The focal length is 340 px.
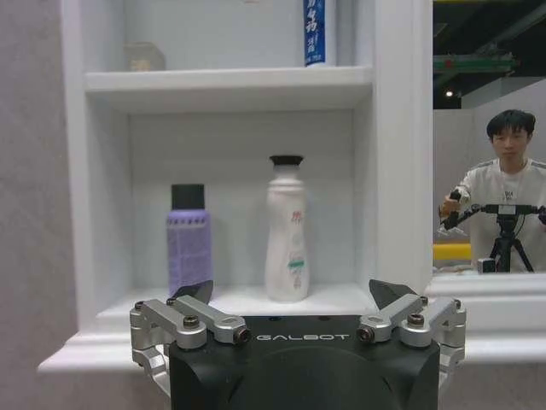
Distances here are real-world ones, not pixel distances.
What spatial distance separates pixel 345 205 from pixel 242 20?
23.9cm

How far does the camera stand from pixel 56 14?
0.326 m

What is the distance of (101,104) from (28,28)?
0.362ft

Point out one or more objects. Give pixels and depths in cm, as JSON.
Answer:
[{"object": "small box", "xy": [146, 57], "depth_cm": 33.3}, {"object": "blue tube", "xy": [315, 32], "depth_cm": 34.5}, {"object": "black cap", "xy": [188, 197], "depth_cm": 32.3}]

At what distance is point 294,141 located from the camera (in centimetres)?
37.0

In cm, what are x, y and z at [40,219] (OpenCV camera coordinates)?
(-24.7, 1.0, 34.9)

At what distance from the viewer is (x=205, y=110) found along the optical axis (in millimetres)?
362

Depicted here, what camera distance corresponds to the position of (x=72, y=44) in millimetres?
285

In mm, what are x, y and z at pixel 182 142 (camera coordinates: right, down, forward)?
(-104, -75, 374)

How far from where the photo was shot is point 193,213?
1.062 feet

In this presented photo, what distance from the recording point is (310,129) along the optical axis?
36.9cm

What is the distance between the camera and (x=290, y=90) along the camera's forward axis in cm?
31.0

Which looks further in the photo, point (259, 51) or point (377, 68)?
point (259, 51)

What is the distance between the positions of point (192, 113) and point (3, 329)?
313 mm

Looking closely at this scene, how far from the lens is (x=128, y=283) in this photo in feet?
1.200
